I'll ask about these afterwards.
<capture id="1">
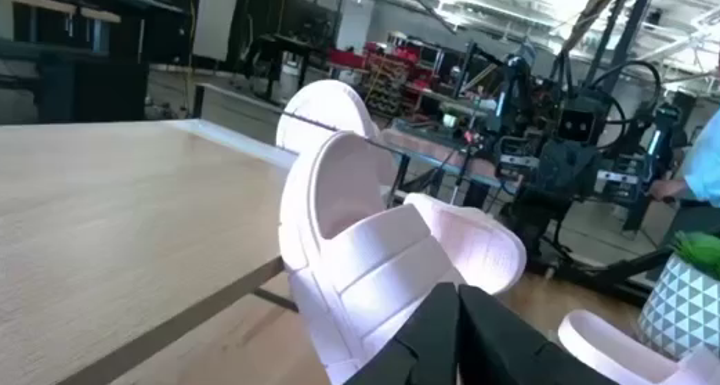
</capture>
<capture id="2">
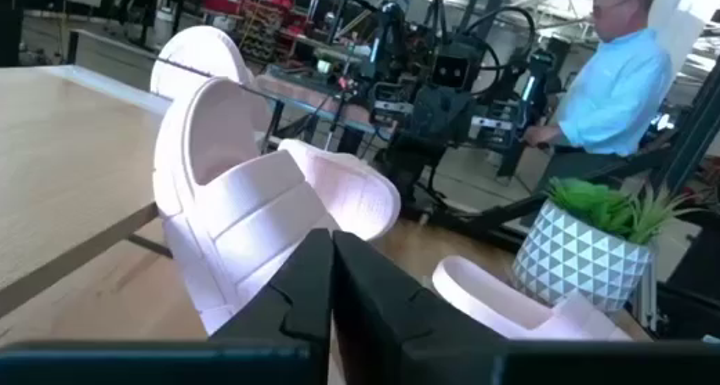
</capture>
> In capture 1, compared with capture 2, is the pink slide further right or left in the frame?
Right.
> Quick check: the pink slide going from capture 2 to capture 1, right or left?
Right.
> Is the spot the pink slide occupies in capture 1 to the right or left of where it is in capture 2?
Right.
